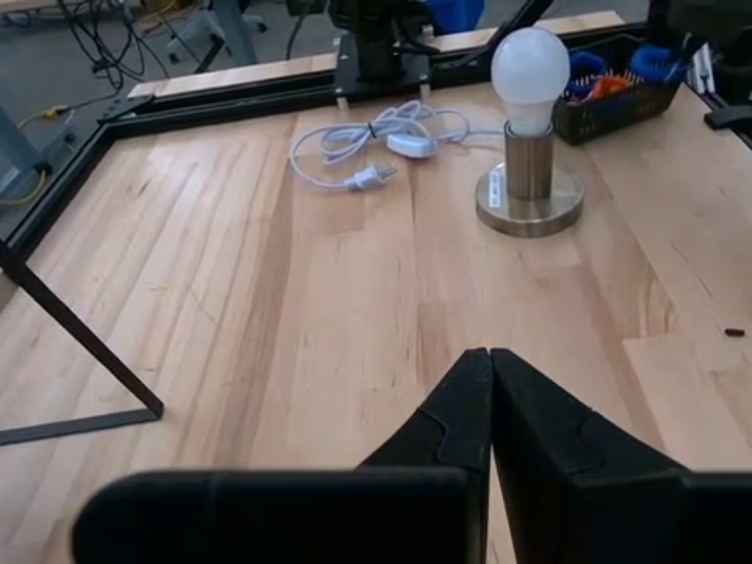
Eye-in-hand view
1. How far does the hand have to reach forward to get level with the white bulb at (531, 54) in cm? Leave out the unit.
30.7
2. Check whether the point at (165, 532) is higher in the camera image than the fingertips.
no
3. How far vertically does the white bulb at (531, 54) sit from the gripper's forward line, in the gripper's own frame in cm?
up by 8.9
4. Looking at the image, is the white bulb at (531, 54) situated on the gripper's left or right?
right
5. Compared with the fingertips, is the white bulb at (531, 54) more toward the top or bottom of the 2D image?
top
